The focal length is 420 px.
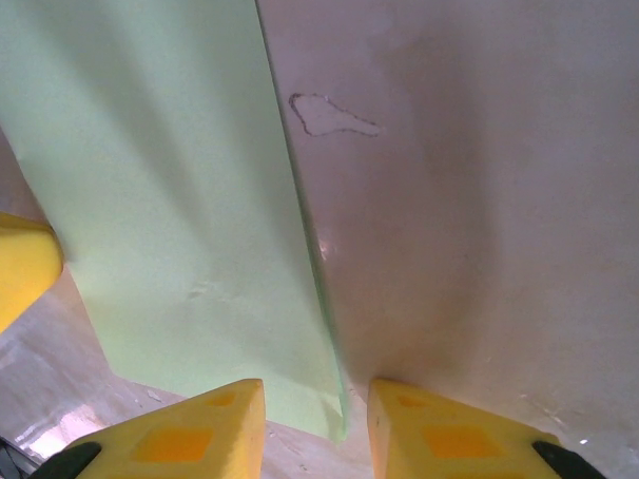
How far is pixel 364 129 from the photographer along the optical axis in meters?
0.068

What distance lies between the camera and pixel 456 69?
5.7 centimetres

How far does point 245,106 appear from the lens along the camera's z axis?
0.253 ft

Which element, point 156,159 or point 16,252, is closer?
point 156,159

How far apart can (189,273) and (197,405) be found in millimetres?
39

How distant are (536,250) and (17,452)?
0.380 meters

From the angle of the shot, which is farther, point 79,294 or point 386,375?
point 79,294

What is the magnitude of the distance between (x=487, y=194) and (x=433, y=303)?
0.022m

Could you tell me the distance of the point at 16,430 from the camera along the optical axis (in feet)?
0.908

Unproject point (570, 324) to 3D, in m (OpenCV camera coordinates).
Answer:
(0.039, 0.013, 0.064)

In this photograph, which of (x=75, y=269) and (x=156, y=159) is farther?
(x=75, y=269)

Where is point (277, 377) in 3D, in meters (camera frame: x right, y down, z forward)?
(-0.011, 0.035, 0.106)

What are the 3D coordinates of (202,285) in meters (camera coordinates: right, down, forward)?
(-0.030, 0.012, 0.106)

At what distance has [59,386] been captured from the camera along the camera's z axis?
0.195m

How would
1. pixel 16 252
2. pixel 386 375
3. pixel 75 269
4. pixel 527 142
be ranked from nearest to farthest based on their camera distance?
pixel 527 142 → pixel 386 375 → pixel 16 252 → pixel 75 269

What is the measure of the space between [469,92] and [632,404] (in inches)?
2.14

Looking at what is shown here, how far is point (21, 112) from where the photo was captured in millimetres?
115

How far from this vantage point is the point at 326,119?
0.070 meters

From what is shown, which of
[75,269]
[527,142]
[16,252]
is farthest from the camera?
[75,269]

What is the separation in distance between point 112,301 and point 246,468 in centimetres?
8.4

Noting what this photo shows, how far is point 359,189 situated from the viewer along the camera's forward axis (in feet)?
0.238

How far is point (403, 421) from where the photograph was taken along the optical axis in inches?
2.77
